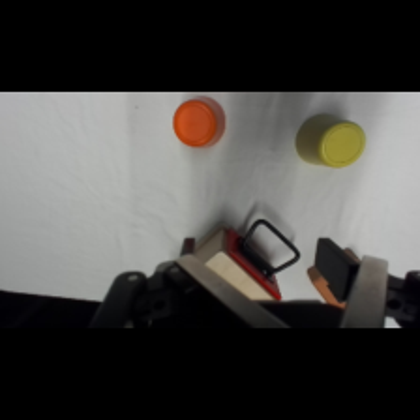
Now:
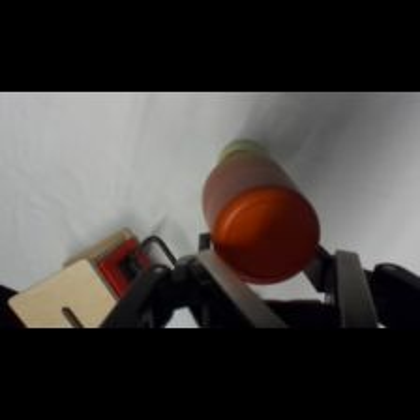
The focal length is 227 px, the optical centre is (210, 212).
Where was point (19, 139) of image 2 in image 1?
[111, 170]
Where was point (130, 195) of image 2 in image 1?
[220, 192]
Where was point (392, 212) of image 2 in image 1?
out of view
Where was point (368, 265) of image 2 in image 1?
out of view
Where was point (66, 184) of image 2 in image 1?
[160, 198]
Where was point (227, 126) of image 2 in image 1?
[301, 106]
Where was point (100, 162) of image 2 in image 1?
[188, 170]
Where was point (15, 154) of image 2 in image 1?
[110, 184]
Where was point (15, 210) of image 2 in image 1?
[117, 234]
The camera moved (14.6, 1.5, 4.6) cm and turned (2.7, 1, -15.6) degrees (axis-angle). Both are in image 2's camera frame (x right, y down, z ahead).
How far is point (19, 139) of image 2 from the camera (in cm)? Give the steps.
Match in image 1: (111, 170)
Lens distortion: small
Corrected for the turn = (111, 170) rotated by (-2.7, -1, 15.6) degrees = (121, 155)
Parallax in x = 121 - 19 = 102 px
Pixels from centre = 121 - 210 = -89 px
Depth = (focal length · move right - pixels from centre · move ahead) / parallax = (227 · 14.6 - (-89) · 4.6) / 102 = (3314.2 - (-409.4)) / 102 = 3723.6 / 102 = 36.5 cm
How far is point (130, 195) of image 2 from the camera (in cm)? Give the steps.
Match in image 1: (220, 192)
Lens distortion: small
Corrected for the turn = (220, 192) rotated by (-2.7, -1, 15.6) degrees = (220, 205)
Parallax in x = 220 - 130 = 90 px
Pixels from centre = 220 - 210 = 10 px
Depth = (focal length · move right - pixels from centre · move ahead) / parallax = (227 · 14.6 - 10 · 4.6) / 90 = (3314.2 - 46) / 90 = 3268.2 / 90 = 36.3 cm
